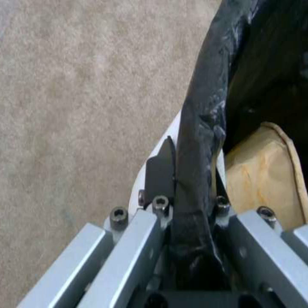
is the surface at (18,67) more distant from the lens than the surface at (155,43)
no
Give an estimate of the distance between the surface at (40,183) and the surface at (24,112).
12.7 centimeters
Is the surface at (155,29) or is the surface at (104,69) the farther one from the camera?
the surface at (155,29)
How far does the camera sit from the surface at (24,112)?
45.8 centimeters
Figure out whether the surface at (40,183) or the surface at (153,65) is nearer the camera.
the surface at (40,183)
